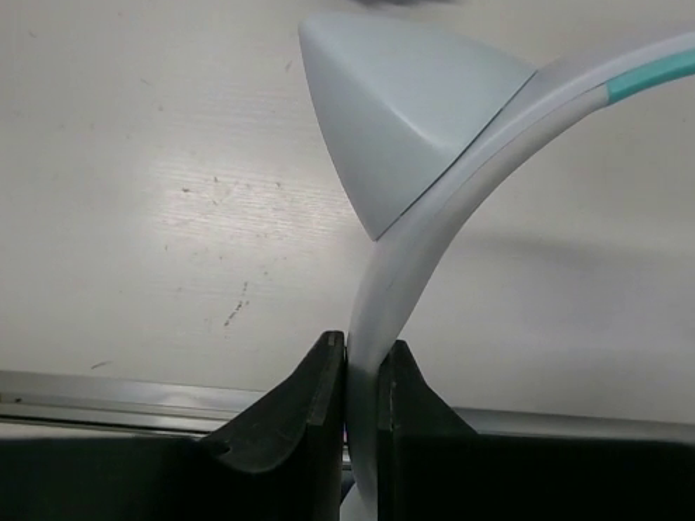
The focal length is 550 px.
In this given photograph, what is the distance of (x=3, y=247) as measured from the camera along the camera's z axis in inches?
18.22

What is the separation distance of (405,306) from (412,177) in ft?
0.109

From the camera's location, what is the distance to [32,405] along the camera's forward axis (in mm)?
474

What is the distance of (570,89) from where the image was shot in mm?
103

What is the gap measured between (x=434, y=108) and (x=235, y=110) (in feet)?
1.241

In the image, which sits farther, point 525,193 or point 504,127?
point 525,193

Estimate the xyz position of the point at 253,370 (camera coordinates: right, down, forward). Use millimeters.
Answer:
(-78, 91, 462)

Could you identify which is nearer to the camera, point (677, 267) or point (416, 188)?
point (416, 188)

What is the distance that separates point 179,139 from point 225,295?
0.132m

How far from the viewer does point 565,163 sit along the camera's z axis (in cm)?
46.0

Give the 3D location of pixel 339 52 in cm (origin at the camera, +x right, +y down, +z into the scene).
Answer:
(-0.2, -4.4, 11.9)

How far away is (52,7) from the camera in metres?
0.464

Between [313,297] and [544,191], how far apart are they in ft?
0.702

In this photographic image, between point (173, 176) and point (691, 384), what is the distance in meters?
0.479

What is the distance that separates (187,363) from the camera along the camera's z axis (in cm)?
46.2

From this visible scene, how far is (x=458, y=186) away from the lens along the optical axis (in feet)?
0.363

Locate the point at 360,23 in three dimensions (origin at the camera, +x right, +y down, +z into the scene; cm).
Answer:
(0.3, -5.2, 12.2)

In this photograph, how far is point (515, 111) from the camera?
0.350 feet

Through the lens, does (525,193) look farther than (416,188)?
Yes

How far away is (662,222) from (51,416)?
0.544 metres

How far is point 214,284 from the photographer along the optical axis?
46.2 centimetres
